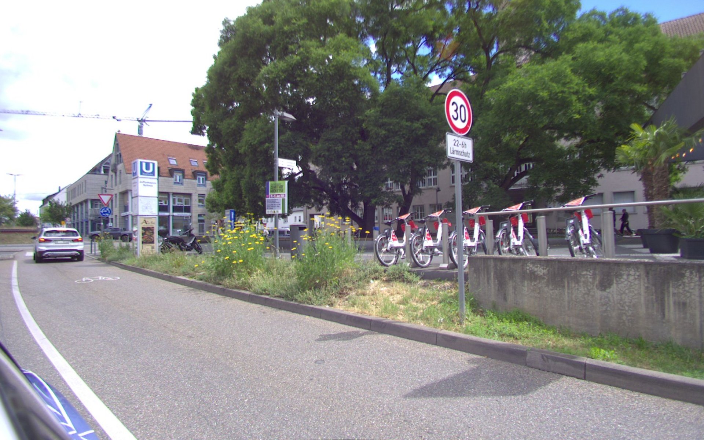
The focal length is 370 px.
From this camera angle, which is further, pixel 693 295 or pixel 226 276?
pixel 226 276

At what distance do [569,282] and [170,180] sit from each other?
62286 mm

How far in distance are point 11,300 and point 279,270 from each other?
5.58 m

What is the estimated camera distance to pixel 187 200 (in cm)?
6070

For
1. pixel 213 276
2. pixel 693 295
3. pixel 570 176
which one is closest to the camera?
pixel 693 295

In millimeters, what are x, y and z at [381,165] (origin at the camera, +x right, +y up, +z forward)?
(1541, 2295, 16163)

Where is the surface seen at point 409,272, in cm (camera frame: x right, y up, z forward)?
(111, -91, 643)

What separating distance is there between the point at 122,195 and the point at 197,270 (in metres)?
57.1

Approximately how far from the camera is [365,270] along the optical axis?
700cm

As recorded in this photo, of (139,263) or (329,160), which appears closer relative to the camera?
(139,263)

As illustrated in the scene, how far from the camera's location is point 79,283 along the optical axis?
989 cm

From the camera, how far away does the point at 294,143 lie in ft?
56.8

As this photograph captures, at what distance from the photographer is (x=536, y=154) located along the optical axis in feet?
46.6

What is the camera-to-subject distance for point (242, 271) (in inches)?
300

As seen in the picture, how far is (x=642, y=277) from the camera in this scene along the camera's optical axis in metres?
4.08

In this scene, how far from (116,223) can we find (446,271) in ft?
217

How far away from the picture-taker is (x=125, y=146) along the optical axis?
191 ft

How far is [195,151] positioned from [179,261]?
6237 centimetres

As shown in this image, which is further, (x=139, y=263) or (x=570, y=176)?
(x=570, y=176)

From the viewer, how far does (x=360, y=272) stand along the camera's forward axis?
22.7 ft

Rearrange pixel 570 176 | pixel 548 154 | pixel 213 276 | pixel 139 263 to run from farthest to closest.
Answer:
pixel 570 176 → pixel 548 154 → pixel 139 263 → pixel 213 276

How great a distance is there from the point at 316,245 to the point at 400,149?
382 inches

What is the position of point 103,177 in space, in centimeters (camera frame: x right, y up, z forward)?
(-4426, 733, 6669)
